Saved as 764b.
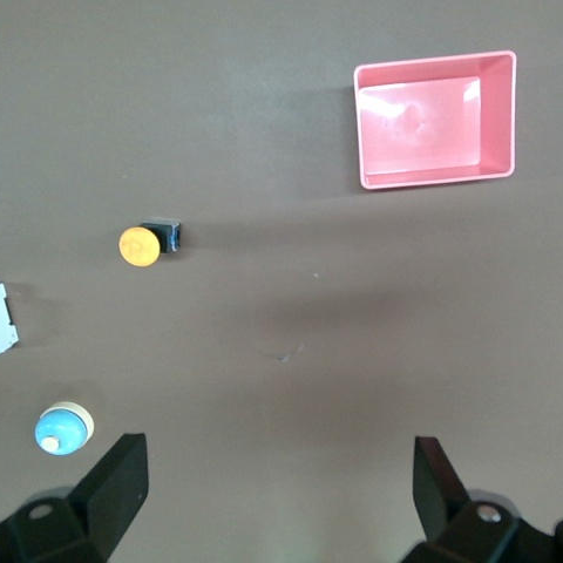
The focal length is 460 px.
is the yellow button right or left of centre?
left
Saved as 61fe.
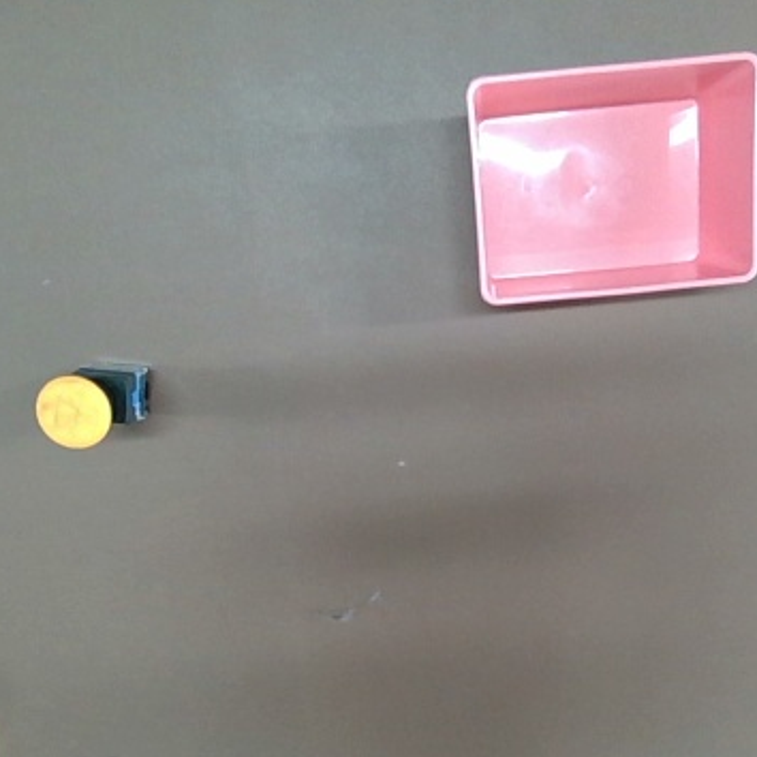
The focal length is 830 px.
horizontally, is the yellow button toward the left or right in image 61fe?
left
